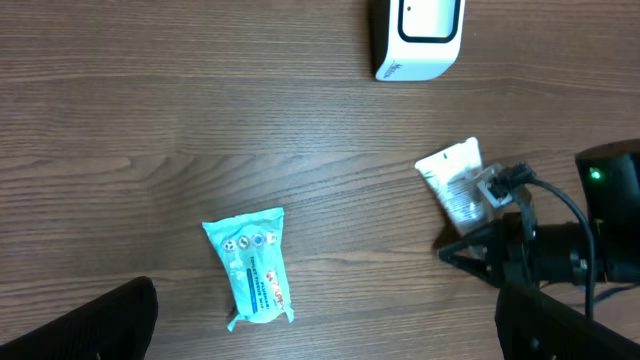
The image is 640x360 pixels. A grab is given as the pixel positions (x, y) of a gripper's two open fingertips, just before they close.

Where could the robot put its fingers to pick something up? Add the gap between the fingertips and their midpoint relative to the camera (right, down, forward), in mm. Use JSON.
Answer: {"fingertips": [[216, 274], [292, 261]], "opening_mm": 84, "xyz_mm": [-75, 97, 363]}

